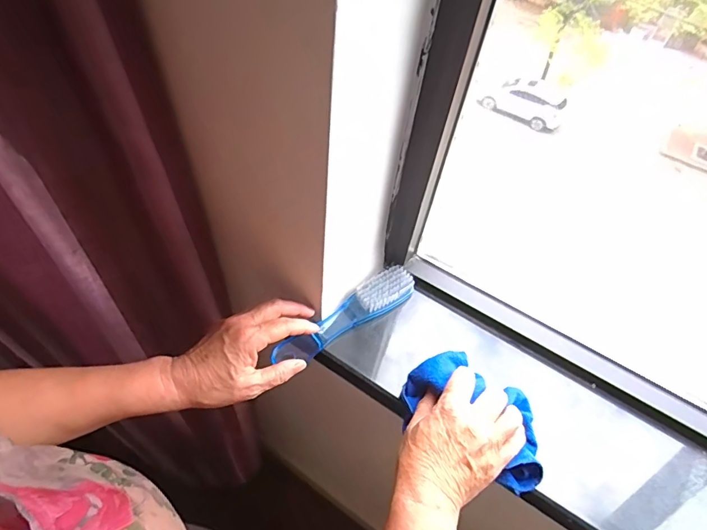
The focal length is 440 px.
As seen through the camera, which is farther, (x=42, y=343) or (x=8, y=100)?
(x=42, y=343)

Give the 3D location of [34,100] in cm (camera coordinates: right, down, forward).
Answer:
(-28.8, -14.8, 39.6)

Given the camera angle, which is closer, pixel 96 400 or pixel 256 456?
pixel 96 400

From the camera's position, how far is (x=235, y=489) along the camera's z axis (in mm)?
1126

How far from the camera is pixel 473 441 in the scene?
381 mm

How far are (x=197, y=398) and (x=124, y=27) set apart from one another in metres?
0.32

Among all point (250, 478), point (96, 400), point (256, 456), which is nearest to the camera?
point (96, 400)

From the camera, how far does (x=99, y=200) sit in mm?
541

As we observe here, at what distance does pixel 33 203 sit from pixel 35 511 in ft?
0.92

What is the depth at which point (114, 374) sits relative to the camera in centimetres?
38.8

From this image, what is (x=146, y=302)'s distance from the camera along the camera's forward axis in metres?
0.67

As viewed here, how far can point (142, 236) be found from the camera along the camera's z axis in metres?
0.61

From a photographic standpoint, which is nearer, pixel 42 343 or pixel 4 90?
pixel 4 90

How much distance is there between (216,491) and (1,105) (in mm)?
1018

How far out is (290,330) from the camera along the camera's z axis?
43.0 centimetres

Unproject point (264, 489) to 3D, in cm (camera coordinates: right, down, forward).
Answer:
(-23.1, 58.3, 113.7)

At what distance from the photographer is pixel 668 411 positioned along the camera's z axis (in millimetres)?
463

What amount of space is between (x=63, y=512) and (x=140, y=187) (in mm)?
414

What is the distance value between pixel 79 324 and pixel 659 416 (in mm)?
641

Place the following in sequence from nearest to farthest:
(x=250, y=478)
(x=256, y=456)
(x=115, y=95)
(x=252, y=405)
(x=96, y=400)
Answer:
(x=96, y=400)
(x=115, y=95)
(x=252, y=405)
(x=256, y=456)
(x=250, y=478)

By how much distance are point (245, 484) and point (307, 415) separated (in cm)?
41.9

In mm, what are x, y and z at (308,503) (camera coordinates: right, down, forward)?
(-116, 619, 1137)

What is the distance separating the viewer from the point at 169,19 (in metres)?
0.38
